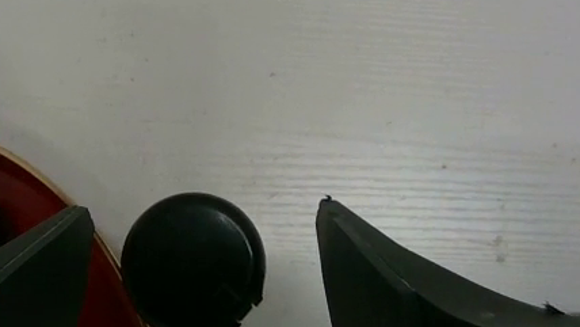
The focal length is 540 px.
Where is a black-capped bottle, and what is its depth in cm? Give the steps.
Position in the image: (193, 266)
Edge pixels: (121, 266), (264, 266)
Apparent size = 264 - 121 = 143 px
Actual size: about 4.0 cm
Depth = focal length * actual size / apparent size = 540 * 4.0 / 143 = 15.1 cm
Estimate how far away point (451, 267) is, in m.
0.243
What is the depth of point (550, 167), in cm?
24.9
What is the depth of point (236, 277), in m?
0.146
